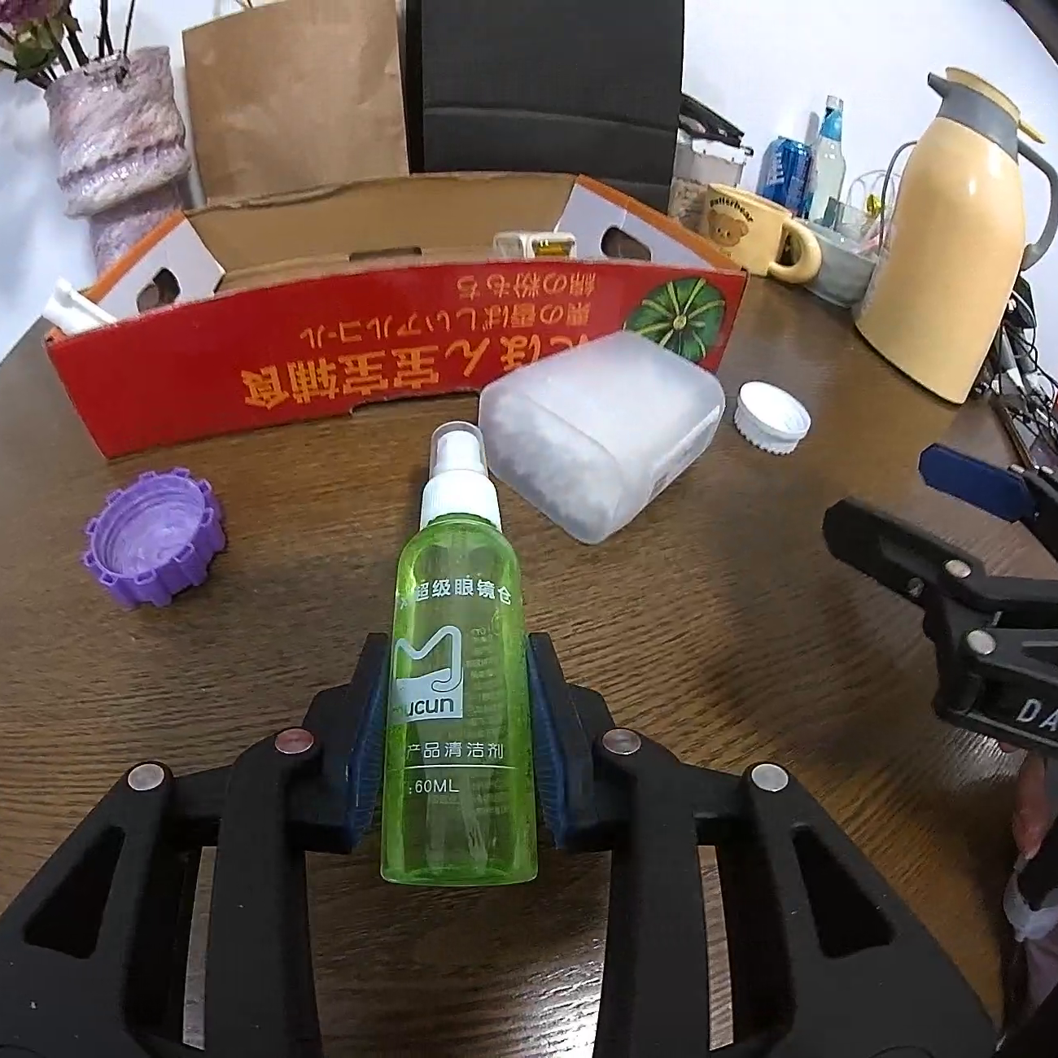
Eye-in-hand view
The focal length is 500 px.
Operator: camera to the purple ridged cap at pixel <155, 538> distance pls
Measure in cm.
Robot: 15.2 centimetres.
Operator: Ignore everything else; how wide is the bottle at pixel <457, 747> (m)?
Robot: 0.028 metres.
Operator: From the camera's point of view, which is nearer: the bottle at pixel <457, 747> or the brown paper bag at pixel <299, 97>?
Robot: The bottle.
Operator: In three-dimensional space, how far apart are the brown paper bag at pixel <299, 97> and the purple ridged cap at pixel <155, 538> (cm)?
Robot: 41.2 centimetres.
